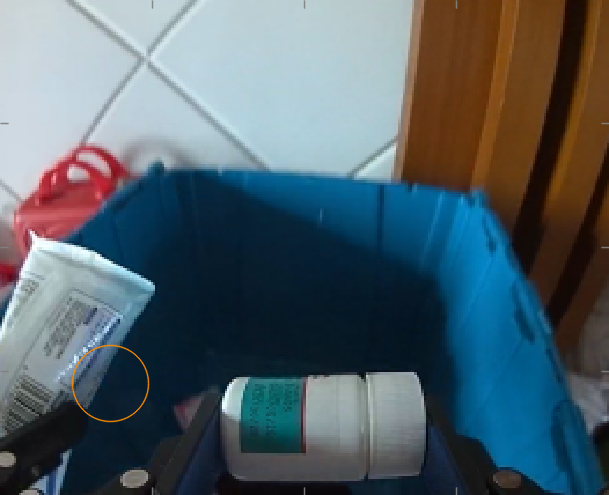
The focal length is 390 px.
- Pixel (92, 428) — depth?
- 30.5 cm
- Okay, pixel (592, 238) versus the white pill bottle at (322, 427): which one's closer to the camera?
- The white pill bottle at (322, 427)
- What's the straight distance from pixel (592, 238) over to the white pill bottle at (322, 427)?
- 73.1 cm
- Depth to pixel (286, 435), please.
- 9.4 cm
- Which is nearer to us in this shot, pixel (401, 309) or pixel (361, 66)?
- Pixel (401, 309)
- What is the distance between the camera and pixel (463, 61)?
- 47.6 cm
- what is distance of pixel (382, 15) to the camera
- 54.0 cm
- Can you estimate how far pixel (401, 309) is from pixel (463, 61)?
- 36.8 cm
